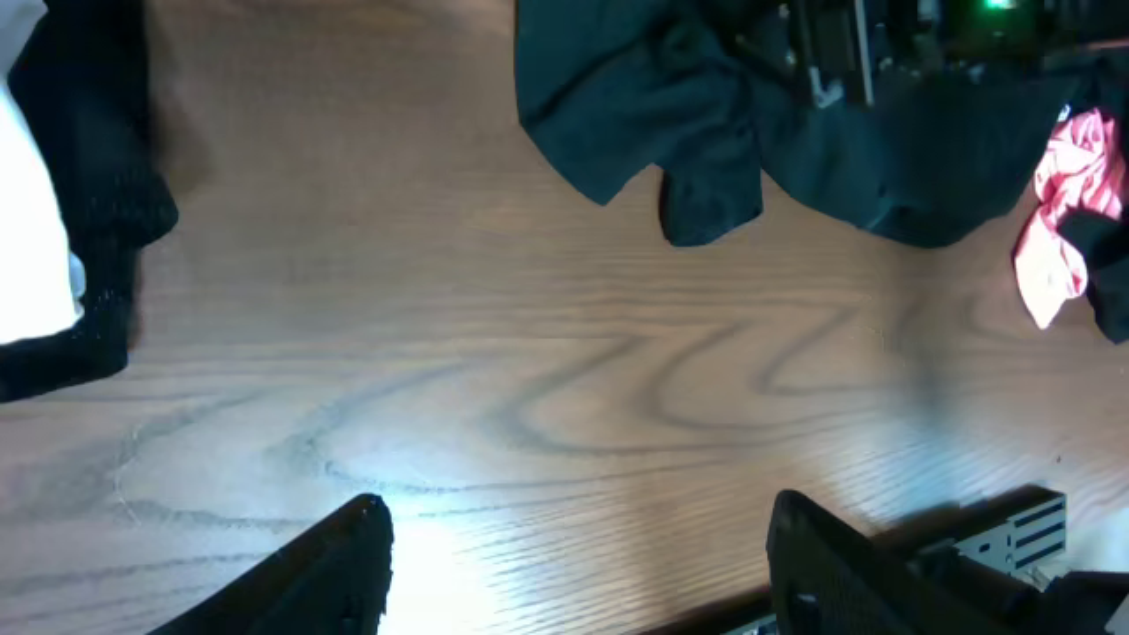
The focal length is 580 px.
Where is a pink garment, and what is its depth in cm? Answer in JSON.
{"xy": [1080, 173], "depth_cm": 51.7}
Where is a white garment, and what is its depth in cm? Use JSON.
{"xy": [41, 309], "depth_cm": 18.4}
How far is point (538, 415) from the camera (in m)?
0.344
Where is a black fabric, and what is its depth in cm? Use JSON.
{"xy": [644, 89], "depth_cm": 34.3}
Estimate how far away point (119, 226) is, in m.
0.204
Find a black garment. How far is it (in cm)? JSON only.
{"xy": [80, 73], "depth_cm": 19.5}
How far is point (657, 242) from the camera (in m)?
0.371
